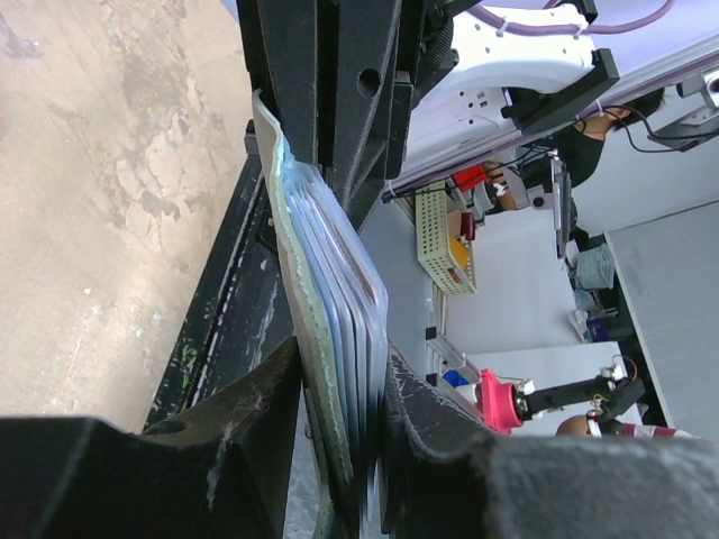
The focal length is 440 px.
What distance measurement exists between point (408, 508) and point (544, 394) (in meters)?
1.131

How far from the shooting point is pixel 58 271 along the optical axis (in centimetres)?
36.5

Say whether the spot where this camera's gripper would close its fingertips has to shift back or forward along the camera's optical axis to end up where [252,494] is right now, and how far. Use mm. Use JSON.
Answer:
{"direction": "back", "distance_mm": 68}

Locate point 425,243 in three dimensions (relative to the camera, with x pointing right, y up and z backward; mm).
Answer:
(143, 72, -1044)

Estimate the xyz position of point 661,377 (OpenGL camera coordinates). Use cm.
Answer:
(178.4, -63.0, -260.5)

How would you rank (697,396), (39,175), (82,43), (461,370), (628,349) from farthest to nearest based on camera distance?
(628,349)
(697,396)
(461,370)
(82,43)
(39,175)

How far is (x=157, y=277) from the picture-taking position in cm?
44.5

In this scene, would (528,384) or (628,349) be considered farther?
(628,349)

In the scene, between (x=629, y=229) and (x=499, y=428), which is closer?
(x=499, y=428)

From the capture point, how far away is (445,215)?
1.052 m

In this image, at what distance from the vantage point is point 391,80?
173mm

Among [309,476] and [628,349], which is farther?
[628,349]

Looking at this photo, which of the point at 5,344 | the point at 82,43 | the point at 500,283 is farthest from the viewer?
the point at 500,283

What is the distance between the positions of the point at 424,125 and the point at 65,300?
41.7 cm

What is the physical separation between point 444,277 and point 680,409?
228.0 centimetres

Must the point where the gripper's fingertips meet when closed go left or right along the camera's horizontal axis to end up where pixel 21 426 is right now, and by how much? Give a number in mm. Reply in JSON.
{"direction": "left", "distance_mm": 18}

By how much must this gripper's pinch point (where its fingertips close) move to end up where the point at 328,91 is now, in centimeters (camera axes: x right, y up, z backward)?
(-0.5, 8.9, -0.6)

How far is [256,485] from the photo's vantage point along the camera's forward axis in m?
0.084

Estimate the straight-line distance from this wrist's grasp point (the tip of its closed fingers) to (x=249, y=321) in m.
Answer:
0.410

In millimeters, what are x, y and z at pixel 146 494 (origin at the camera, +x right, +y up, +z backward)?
(-24, -24, -47)

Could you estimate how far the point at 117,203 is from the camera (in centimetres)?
42.9

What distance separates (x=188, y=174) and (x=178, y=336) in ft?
0.650

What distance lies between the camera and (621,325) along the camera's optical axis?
2862 millimetres

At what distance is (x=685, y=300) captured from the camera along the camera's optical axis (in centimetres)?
276.1

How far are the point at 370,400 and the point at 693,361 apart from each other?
3182 millimetres

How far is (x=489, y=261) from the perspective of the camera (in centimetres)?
328.2

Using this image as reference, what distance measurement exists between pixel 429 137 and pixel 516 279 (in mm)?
2749
